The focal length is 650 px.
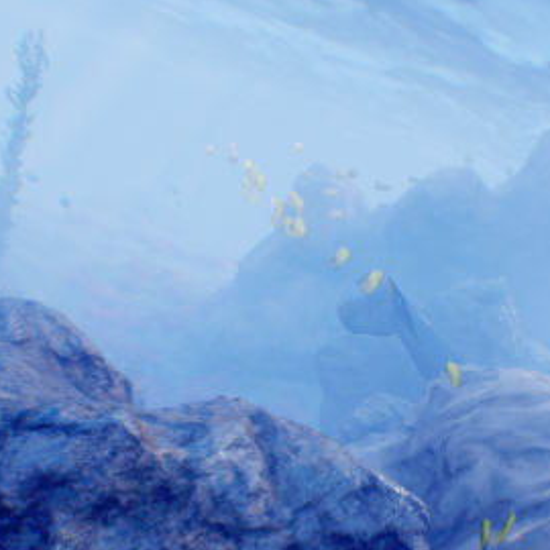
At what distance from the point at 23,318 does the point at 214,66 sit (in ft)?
182

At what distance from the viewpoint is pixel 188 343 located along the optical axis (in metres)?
26.3

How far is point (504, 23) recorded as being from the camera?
69.5ft

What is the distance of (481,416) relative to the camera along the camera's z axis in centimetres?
826

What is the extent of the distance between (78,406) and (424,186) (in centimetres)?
2147

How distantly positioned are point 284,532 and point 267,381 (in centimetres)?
1874

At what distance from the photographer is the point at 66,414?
5.00m

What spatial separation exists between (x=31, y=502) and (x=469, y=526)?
4.53m

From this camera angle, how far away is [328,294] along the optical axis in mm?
25700

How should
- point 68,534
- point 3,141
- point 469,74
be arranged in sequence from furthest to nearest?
point 3,141 → point 469,74 → point 68,534

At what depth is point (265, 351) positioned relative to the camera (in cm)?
2412

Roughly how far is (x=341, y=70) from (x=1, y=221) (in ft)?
73.2

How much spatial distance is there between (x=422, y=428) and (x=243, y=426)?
3.87 meters

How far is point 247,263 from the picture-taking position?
2918 cm

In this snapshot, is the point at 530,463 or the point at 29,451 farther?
the point at 530,463

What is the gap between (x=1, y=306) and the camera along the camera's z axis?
769 cm

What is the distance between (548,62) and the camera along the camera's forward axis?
22.9 m

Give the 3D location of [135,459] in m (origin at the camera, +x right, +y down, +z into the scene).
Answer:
(-0.99, 1.39, 4.96)

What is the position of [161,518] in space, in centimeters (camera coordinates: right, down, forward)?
(-81, 183, 487)

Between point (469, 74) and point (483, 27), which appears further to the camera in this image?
point (469, 74)

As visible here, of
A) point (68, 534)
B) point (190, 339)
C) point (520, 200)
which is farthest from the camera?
point (190, 339)

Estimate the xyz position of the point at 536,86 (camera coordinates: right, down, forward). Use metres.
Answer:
(10.83, -7.62, 26.50)

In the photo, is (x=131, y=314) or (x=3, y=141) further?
(x=3, y=141)
